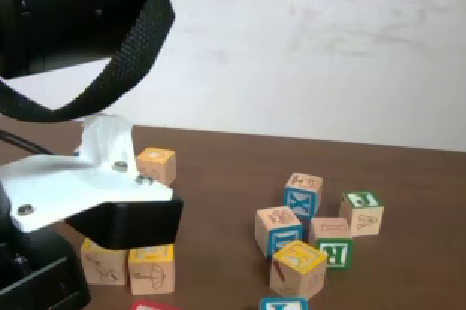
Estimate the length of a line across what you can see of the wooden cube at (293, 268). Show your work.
True size ≈ 3.9 cm
Opposite edges: (271, 267), (324, 271)
Size in pixels = sqrt((324 - 271)^2 + (271 - 267)^2) = 53 px
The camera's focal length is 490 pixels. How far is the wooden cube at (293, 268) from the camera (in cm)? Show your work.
Distance from the camera = focal length * true size / size in pixels = 490 * 3.9 / 53 = 36.1 cm
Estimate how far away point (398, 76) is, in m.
0.595
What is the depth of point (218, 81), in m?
0.601
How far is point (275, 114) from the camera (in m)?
0.620
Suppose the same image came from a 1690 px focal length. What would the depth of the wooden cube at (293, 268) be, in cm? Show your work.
Distance from the camera = focal length * true size / size in pixels = 1690 * 3.9 / 53 = 124.4 cm
